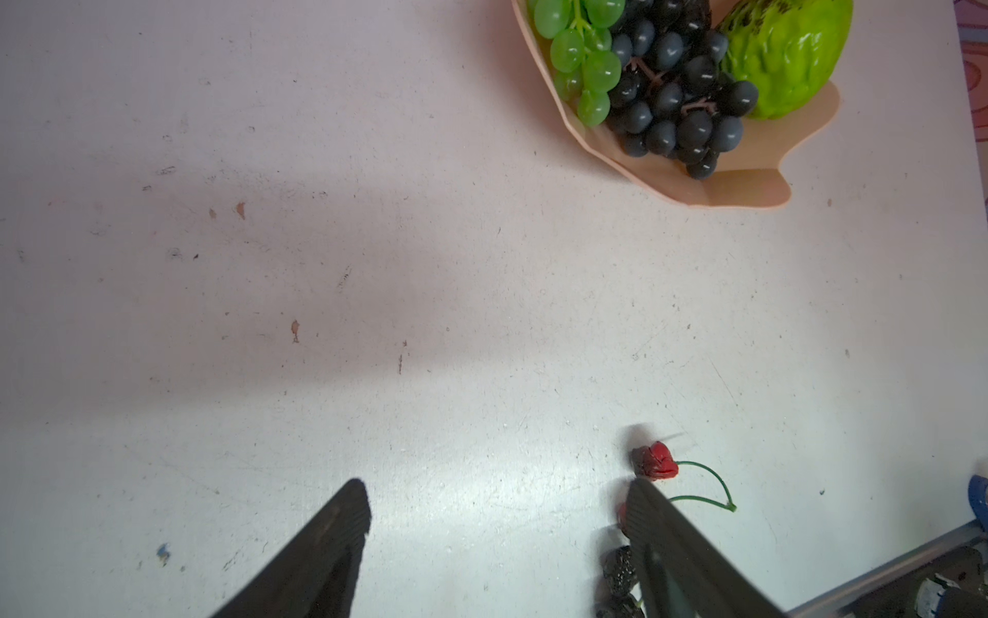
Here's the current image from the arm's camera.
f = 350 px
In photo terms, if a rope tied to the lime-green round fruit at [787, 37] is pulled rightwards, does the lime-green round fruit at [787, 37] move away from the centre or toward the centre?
away from the centre

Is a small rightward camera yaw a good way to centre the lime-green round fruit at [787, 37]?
yes

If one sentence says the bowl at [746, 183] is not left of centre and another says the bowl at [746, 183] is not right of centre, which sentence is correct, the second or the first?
the first

